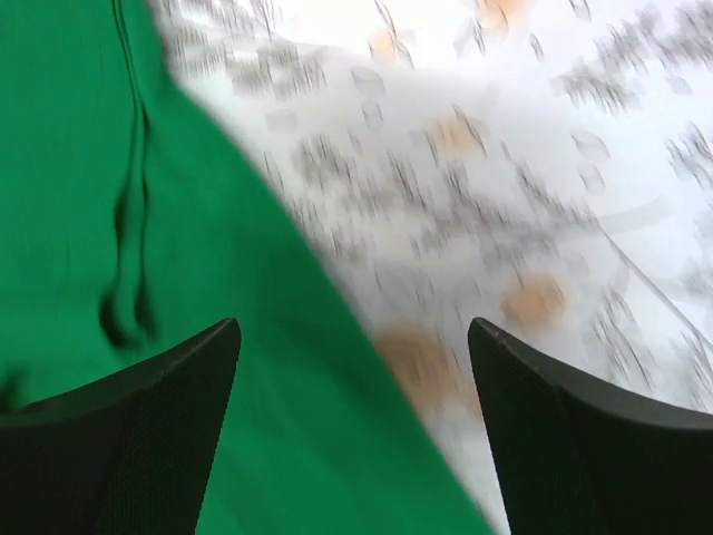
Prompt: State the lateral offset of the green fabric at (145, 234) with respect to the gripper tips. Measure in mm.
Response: Left by 84 millimeters.

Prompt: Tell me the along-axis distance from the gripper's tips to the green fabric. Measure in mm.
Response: 42 millimeters.

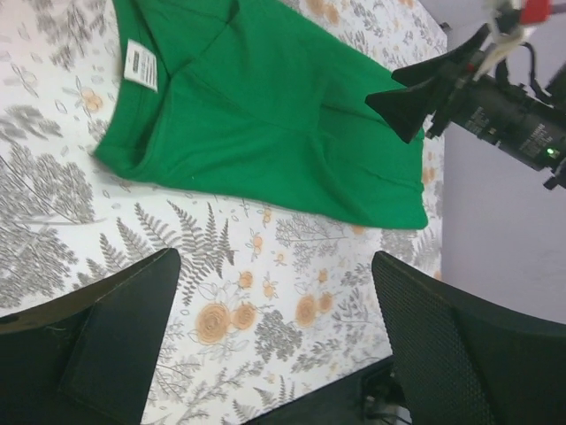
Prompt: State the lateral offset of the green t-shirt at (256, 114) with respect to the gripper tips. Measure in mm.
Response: Left by 21 millimeters.

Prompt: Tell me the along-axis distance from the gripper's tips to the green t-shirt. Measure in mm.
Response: 243 millimeters.

